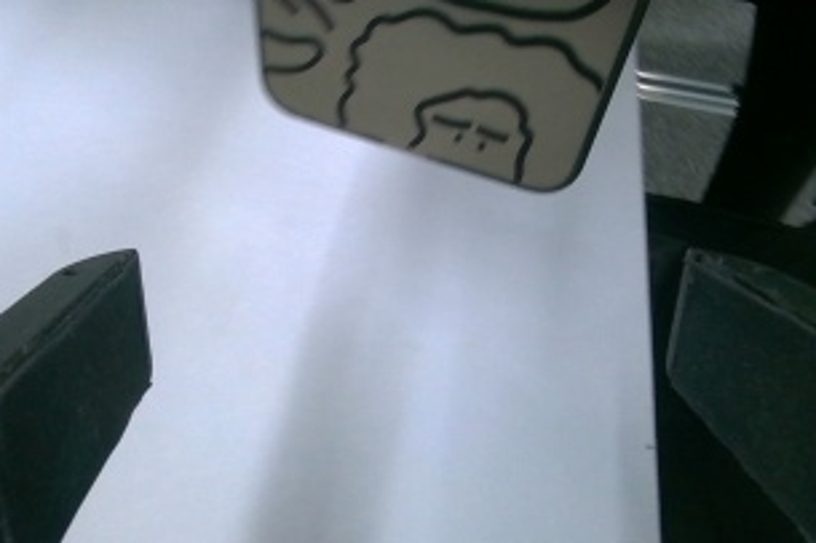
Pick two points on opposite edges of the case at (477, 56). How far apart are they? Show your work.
Actual size ≈ 7.8 cm
Opposite edges: (260, 56), (627, 56)
Size in pixels = 627 - 260 = 367 px
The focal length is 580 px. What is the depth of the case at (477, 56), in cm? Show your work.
Distance from the camera = focal length · actual size / size in pixels = 580 · 7.8 / 367 = 12.3 cm
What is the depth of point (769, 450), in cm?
6.8
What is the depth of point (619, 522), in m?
0.15
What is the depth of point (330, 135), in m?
0.23
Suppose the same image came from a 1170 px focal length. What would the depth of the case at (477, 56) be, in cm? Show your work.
Distance from the camera = focal length · actual size / size in pixels = 1170 · 7.8 / 367 = 24.9 cm
